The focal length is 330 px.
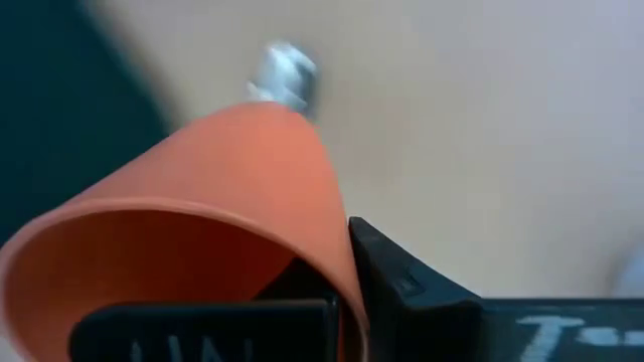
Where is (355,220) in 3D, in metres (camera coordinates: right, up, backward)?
(0.011, -0.013, -0.104)

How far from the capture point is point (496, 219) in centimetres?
25.2

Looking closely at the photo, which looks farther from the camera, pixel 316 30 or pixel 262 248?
pixel 316 30

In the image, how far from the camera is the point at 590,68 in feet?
0.710

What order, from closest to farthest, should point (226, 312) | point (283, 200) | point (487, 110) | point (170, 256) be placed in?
1. point (226, 312)
2. point (283, 200)
3. point (170, 256)
4. point (487, 110)

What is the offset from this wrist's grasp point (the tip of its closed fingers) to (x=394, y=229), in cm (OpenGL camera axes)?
(4.9, -2.1, -15.6)

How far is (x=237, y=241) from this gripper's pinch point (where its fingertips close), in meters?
0.050

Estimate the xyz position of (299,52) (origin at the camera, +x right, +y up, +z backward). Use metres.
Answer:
(-0.016, 0.092, -0.236)

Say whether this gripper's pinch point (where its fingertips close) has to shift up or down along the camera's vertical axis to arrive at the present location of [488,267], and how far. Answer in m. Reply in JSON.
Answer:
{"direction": "down", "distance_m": 0.052}

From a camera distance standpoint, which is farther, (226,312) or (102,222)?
(102,222)

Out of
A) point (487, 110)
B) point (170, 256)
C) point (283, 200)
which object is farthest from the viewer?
point (487, 110)

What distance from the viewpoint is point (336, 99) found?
243mm

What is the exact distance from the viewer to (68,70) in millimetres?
251

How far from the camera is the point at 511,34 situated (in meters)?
0.217

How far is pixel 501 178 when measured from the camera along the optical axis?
243mm

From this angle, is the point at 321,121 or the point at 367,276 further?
the point at 321,121

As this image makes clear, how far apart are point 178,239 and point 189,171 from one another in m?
0.057

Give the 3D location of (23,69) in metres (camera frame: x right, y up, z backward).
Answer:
(-0.231, 0.086, -0.253)

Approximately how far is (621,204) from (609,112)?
0.228 ft

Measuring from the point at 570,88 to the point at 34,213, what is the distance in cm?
44.0

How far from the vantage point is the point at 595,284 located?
256 millimetres

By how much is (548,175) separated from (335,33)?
185 millimetres

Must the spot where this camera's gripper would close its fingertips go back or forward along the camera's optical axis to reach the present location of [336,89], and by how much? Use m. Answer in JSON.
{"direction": "forward", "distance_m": 0.132}

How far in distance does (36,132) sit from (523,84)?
0.374m

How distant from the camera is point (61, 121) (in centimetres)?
26.1

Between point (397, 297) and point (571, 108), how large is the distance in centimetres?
23.7

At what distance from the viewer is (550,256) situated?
254 mm
